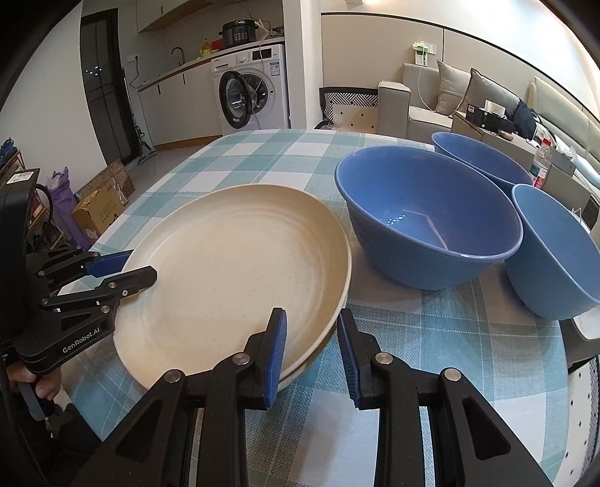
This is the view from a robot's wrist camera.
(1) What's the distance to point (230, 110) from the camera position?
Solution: About 56.6 in
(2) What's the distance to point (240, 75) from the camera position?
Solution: About 43.1 in
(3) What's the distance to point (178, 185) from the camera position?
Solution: About 14.4 in
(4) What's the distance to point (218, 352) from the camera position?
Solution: About 5.4 in
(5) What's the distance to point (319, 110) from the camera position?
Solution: About 67.7 in
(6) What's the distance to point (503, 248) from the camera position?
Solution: About 5.3 in
